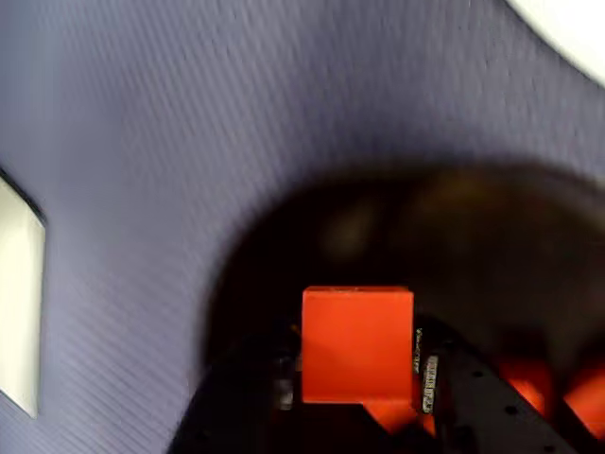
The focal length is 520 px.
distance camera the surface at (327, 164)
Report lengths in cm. 21.5 cm
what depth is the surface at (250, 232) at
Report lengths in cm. 22.4 cm
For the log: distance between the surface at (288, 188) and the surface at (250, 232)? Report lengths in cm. 2.6 cm
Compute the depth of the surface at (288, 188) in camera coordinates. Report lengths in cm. 21.9 cm
